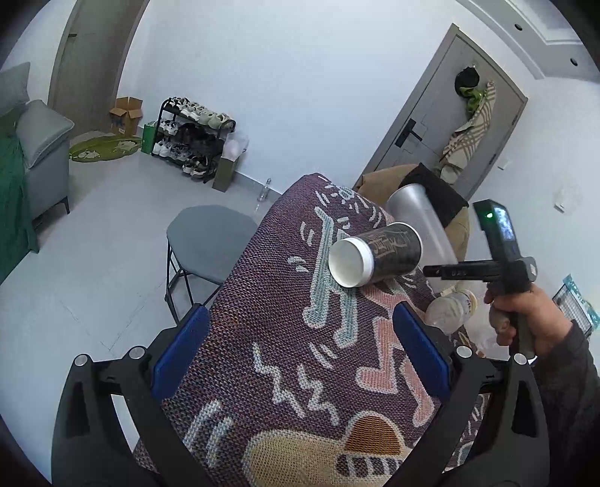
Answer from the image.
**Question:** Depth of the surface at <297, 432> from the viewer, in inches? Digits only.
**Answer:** 5.2

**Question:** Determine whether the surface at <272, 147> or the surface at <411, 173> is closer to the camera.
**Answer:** surface at <411, 173>

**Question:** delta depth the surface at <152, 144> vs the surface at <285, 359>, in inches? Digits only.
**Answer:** 53.9

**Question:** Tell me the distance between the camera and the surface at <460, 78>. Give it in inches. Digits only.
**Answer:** 40.9

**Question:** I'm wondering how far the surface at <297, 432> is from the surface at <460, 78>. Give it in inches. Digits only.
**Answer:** 77.9

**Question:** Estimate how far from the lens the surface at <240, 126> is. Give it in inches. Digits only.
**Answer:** 62.9

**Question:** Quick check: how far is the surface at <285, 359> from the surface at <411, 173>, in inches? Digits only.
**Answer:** 40.5

